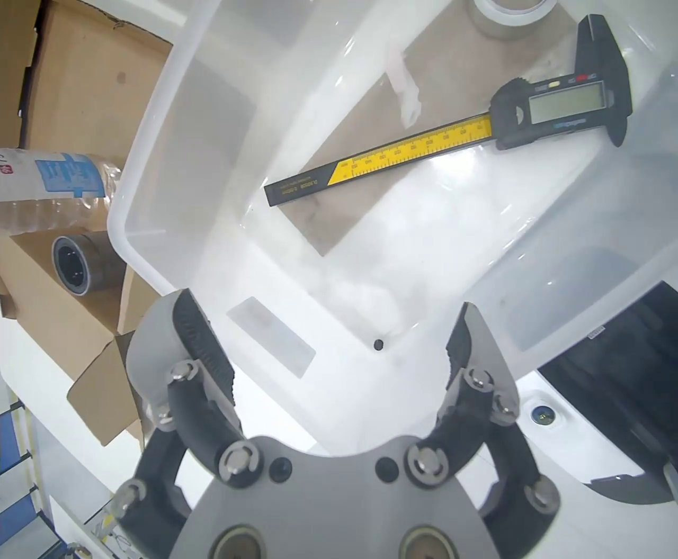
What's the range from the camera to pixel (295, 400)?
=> The camera is 0.137 m from pixel (295, 400).
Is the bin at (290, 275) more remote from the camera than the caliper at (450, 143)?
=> yes
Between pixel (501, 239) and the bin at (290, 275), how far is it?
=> Somewhere around 0.161 m.
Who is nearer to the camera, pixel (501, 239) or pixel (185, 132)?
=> Pixel (185, 132) is closer to the camera.
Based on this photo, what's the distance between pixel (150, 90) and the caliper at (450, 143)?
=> About 0.253 m apart.
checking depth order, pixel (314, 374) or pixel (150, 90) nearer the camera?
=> Pixel (314, 374) is in front.
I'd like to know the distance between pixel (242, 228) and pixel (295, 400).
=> Best guess: 0.154 m.
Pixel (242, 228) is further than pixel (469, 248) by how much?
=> The gap is 0.044 m.
